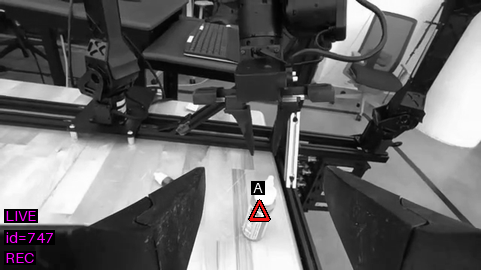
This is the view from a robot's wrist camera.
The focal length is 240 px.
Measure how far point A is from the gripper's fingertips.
0.235 m
